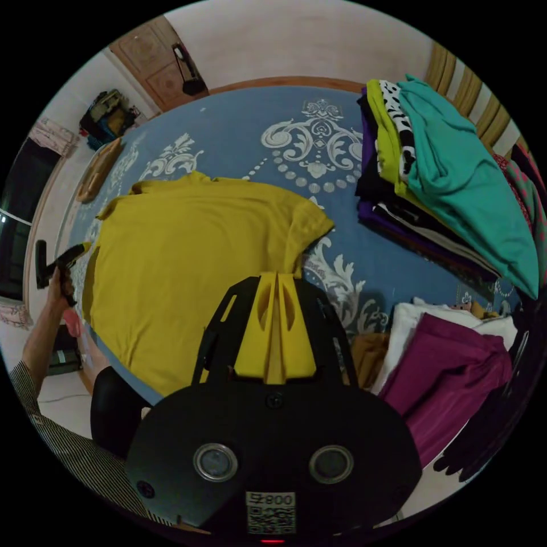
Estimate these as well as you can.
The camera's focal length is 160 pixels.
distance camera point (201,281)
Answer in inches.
11.3 inches.

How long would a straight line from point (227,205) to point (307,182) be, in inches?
6.7 inches.

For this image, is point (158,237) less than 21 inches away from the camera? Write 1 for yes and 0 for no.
1

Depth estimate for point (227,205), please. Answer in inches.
11.6 inches.

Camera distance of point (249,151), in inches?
12.7 inches.

